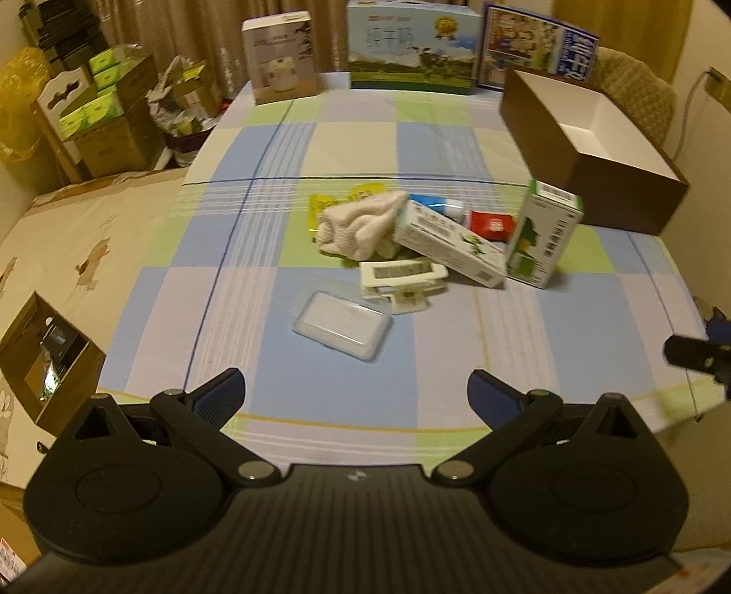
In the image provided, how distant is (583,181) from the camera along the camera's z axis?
35.9 centimetres

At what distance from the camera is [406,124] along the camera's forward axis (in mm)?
568

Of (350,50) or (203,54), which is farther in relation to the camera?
(203,54)

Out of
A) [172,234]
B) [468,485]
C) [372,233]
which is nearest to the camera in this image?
[468,485]

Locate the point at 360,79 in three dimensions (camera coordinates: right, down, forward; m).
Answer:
(0.006, -0.460, 0.645)

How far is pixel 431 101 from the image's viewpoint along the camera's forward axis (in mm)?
630

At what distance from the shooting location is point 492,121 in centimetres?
58.7

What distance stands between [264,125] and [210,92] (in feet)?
2.230

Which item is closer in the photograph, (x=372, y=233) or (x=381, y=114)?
(x=372, y=233)

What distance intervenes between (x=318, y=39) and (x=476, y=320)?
1.558 meters

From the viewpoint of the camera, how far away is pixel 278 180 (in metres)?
0.478

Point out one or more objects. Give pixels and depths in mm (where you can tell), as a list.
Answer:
- green-and-white carton (544,233): 299 mm
- long white carton (450,245): 323 mm
- clear plastic case (343,325)
- red packet (491,224): 391 mm
- blue tube (439,206)
- yellow packet (320,206)

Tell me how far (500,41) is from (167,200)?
0.994m

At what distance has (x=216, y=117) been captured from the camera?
1060mm

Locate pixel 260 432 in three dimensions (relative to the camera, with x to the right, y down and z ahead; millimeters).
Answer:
(-86, 125, 276)

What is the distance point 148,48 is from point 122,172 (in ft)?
2.799

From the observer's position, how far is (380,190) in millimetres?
423

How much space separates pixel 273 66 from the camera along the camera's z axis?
1.863 feet
